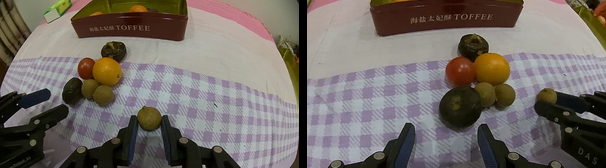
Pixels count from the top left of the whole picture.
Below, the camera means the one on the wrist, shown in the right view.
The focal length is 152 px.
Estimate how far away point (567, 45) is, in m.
0.237
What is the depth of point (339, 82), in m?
0.155
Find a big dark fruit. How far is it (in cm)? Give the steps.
Location: (460, 106)
Edges: (440, 115), (481, 99)
Span in the image = √((481 - 440)² + (115 - 99)²) = 44 px
Physical span ≈ 3.9 cm
Distance from the camera = focal length · physical span / span in the image = 152 · 3.9 / 44 = 13.5 cm
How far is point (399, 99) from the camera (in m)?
0.152
